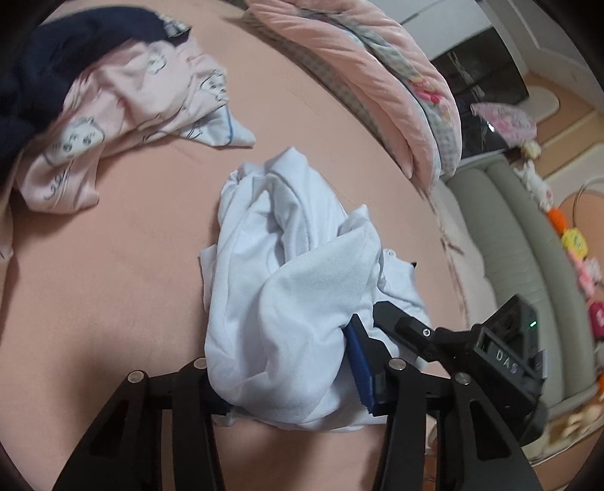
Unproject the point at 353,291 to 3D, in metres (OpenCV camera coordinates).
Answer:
(0.026, 0.016, 0.107)

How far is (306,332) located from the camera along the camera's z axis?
0.085 m

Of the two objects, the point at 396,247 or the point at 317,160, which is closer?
the point at 317,160

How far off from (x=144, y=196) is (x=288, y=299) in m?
0.112

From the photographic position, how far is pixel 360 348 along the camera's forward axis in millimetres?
88

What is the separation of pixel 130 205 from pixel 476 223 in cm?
142.8

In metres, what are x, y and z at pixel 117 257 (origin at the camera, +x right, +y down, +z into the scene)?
(-0.096, 0.000, 0.096)

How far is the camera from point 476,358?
0.279 feet

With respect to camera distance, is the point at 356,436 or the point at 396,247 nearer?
the point at 356,436

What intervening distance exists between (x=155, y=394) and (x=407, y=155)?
0.815 metres

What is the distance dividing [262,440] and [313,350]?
79mm

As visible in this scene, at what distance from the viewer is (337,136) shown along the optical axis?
39.6 centimetres

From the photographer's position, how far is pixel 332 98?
1.778 feet

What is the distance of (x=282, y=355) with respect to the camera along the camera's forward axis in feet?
0.246

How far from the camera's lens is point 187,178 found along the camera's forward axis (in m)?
0.147

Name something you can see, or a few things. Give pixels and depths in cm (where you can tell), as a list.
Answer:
- pink bed sheet [113, 272]: 9.2 cm
- pale blue garment [287, 257]

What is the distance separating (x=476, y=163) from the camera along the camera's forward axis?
1149 mm

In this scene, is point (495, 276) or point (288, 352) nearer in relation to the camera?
point (288, 352)
